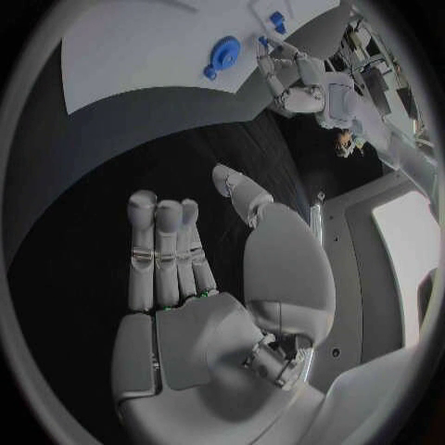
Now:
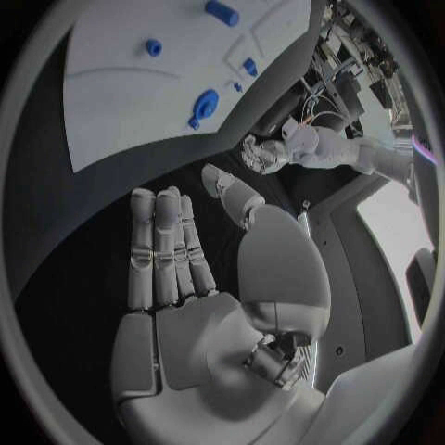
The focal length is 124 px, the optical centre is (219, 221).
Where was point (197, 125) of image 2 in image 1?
[214, 76]
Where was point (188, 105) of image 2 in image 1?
[205, 50]
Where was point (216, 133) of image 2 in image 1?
[234, 95]
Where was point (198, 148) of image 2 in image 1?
[214, 110]
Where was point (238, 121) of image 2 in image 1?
[259, 89]
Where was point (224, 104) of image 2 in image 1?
[246, 59]
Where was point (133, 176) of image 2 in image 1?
[138, 128]
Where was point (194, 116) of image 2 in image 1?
[210, 64]
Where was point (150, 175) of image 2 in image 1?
[158, 131]
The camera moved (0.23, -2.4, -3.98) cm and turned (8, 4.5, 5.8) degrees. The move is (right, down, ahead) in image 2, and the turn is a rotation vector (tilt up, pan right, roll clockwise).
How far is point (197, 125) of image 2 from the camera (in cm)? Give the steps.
Same point in image 1: (214, 76)
Lens distortion: too large to triangulate
Depth ≈ 23.9 cm
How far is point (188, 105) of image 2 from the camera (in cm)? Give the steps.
Same point in image 1: (205, 50)
Lens distortion: too large to triangulate
Depth ≈ 19.0 cm
